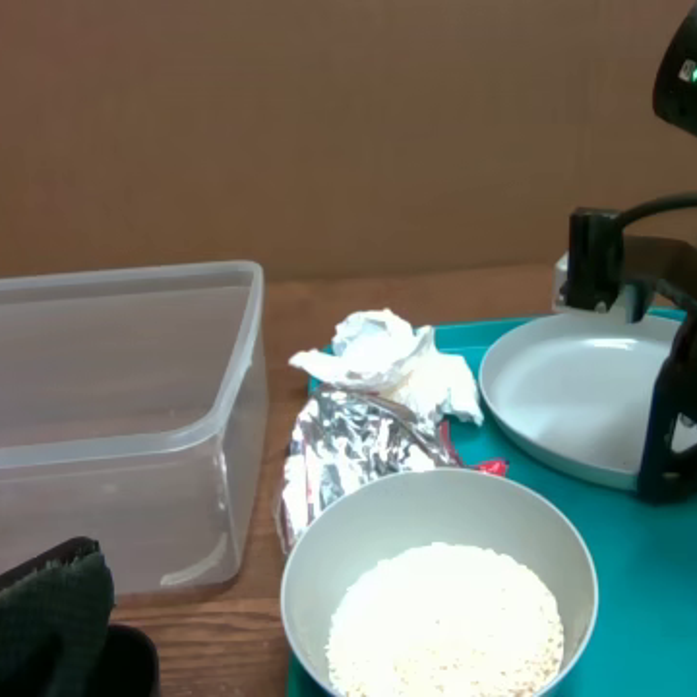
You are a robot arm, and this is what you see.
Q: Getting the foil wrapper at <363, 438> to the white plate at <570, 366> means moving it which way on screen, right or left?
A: right
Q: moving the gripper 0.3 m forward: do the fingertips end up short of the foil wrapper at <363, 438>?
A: no
